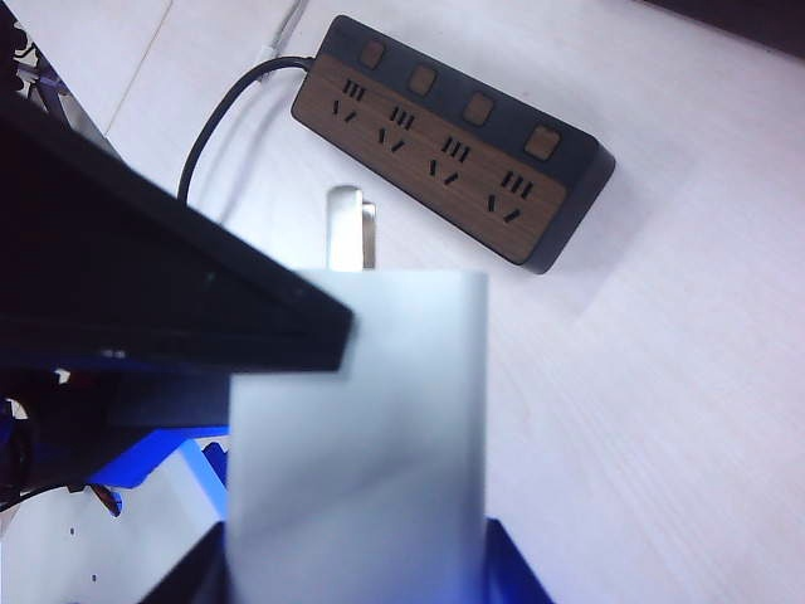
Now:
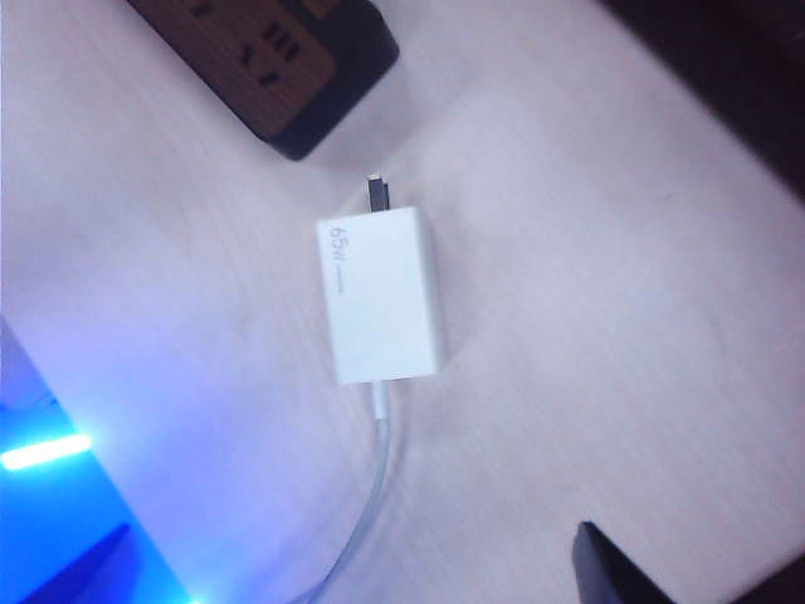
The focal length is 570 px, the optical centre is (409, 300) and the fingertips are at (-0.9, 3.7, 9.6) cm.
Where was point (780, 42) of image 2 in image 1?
out of view
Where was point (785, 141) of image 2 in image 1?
out of view
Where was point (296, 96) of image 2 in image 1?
[536, 223]
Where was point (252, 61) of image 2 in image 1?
[496, 205]
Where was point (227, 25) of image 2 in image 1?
[471, 184]
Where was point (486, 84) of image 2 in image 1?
[705, 168]
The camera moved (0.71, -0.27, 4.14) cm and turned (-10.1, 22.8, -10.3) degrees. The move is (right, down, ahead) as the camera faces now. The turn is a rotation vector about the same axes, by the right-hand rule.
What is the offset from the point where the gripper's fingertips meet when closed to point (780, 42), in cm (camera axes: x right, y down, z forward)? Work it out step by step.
In image 1: out of view, so can't triangulate
Estimated depth ≈ 19.5 cm
Right of the camera = (x - centre x) * depth / focal length = (780 - 409) * 19.5 / 570 = 12.7 cm
Down from the camera = (y - centre y) * depth / focal length = (42 - 300) * 19.5 / 570 = -8.8 cm
Offset = (right, down, depth) - fingertips = (12.7, -8.8, 19.5) - (-0.9, 3.7, 9.6) = (13.6, -12.5, 9.9) cm
Is that point where the fingertips would close? no
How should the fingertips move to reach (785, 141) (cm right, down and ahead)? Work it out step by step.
In image 1: out of view, so can't triangulate
Estimated depth ≈ 21.5 cm
Right of the camera = (x - centre x) * depth / focal length = (785 - 409) * 21.5 / 570 = 14.2 cm
Down from the camera = (y - centre y) * depth / focal length = (141 - 300) * 21.5 / 570 = -6.0 cm
Offset = (right, down, depth) - fingertips = (14.2, -6.0, 21.5) - (-0.9, 3.7, 9.6) = (15.1, -9.7, 11.9) cm
Is that point where the fingertips would close? no
